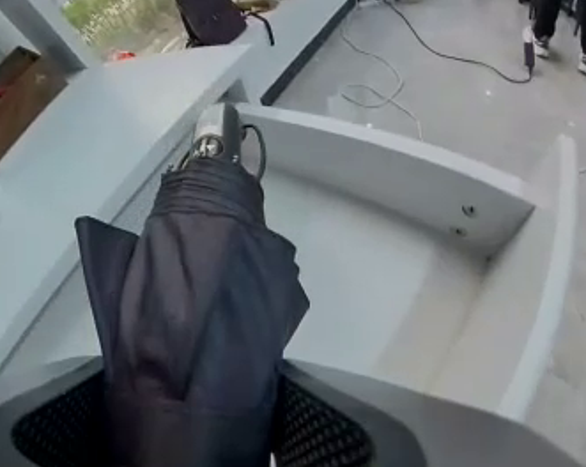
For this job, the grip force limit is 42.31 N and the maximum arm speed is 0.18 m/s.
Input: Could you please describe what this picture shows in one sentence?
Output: A gripper is holding a folded dark umbrella over an open, empty-looking white drawer.
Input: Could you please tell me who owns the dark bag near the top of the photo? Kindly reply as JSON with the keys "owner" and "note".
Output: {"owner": null, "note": "I'm sorry, but the photo can't show who owns the bag."}
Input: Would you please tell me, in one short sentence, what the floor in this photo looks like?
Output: The floor is grey and smooth, with some cables lying on it.
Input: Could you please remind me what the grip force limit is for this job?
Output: It is 42.31 N.
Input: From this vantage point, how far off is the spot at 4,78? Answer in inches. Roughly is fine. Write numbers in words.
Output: Ten inches.
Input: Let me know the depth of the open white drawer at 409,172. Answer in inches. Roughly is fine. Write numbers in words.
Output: Eight inches.
